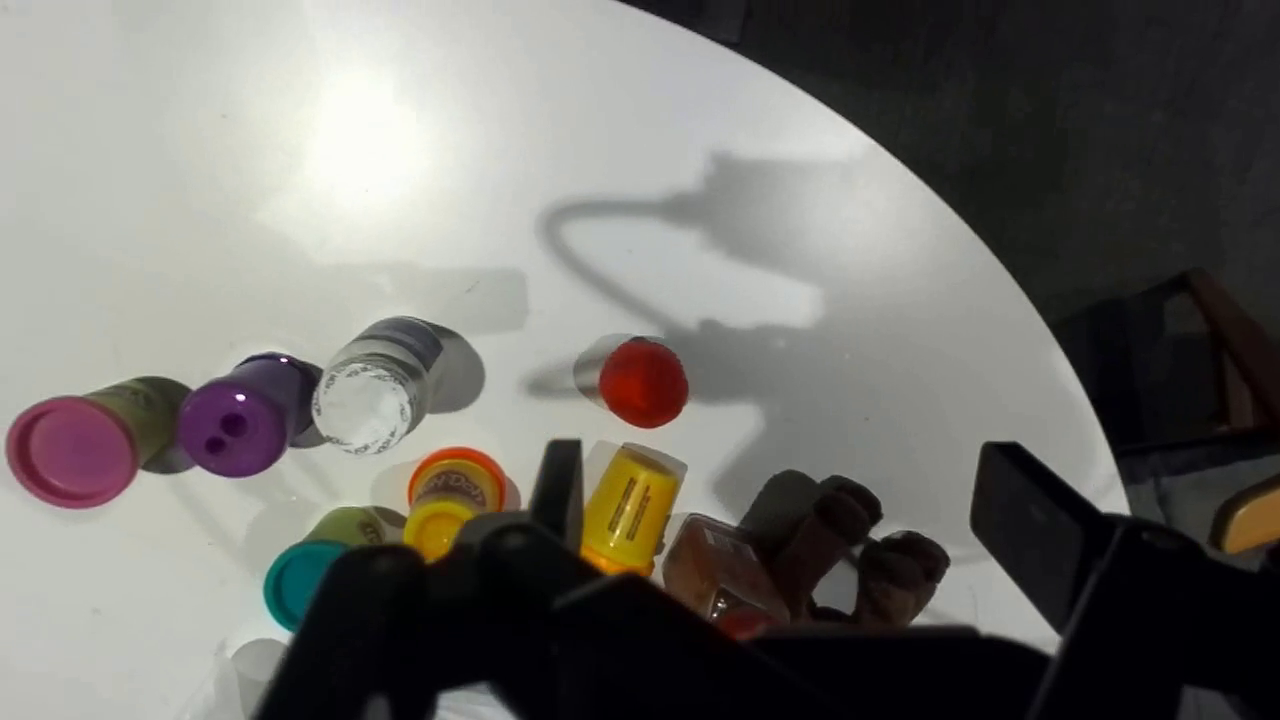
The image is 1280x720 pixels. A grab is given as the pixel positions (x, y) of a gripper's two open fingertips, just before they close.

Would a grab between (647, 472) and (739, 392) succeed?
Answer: No

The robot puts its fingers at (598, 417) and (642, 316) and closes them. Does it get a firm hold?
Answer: Yes

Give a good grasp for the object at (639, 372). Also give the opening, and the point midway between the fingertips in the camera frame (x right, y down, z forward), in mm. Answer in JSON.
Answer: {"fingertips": [[583, 398], [697, 355]], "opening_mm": 64, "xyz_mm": [-1, 7, 386]}

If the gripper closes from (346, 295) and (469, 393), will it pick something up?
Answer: No

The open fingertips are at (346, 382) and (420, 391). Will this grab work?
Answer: No

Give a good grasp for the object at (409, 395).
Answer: [[318, 338], [443, 430]]

